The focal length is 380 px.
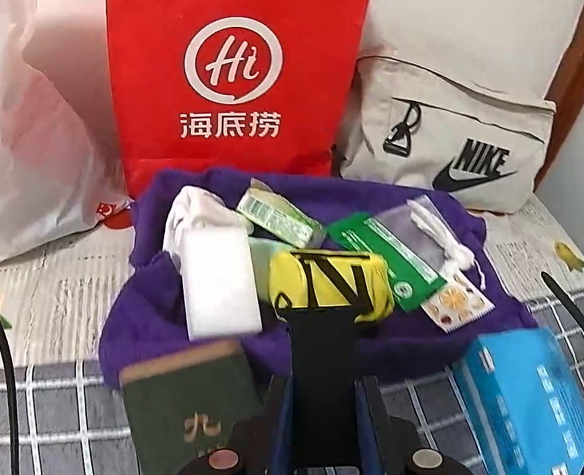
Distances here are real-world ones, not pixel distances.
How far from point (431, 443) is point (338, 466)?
187 mm

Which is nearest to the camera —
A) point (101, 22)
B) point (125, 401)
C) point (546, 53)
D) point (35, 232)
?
point (125, 401)

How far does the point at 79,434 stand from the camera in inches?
7.92

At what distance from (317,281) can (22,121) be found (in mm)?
276

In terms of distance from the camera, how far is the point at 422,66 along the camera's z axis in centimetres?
37.5

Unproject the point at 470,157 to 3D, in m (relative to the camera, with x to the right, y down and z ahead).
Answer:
(0.212, -0.103, 0.412)

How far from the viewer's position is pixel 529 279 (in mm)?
397

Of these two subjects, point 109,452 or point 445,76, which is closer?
point 109,452

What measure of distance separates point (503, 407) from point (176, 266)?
27.1 centimetres

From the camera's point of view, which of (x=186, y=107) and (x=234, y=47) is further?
(x=186, y=107)

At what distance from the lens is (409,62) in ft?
1.222

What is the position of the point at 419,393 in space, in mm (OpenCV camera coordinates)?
(101, 123, 269)

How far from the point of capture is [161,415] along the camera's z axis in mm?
176

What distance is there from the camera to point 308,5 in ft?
0.911

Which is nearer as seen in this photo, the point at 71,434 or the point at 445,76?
the point at 71,434

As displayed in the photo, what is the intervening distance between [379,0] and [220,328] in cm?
43.8

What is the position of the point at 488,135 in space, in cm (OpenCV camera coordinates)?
(24.1, -13.6, 41.3)

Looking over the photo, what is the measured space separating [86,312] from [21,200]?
114 mm

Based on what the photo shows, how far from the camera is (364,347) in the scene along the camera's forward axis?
0.832ft

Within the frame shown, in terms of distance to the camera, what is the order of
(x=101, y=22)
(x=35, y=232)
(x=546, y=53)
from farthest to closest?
1. (x=546, y=53)
2. (x=101, y=22)
3. (x=35, y=232)

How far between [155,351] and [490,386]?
0.235 m

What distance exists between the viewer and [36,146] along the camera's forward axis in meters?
0.251

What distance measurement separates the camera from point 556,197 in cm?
63.4
